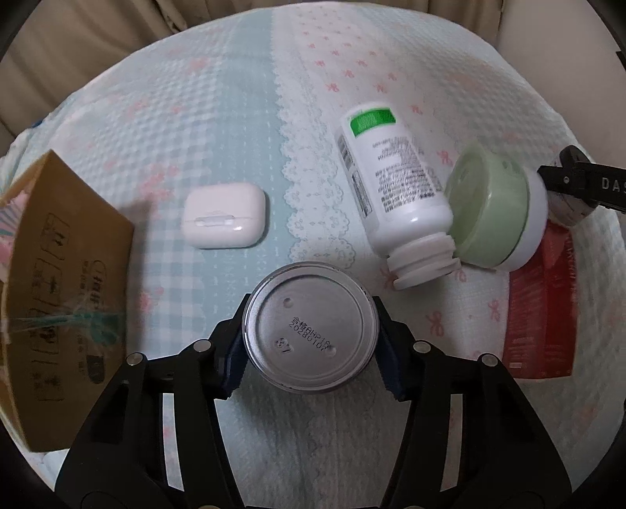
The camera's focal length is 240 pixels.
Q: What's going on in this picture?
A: A black gripper is positioned around a round silver-topped can on a pastel patterned cloth, with a white bottle, a green and white jar, a small white case, a red packet and a cardboard box nearby.
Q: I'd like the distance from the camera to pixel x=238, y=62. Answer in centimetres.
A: Approximately 23.3 cm.
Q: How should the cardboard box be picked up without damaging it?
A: Hold it gently by its sides so the cardboard doesn't get crushed.
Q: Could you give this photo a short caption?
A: Gripper among household items on patterned cloth
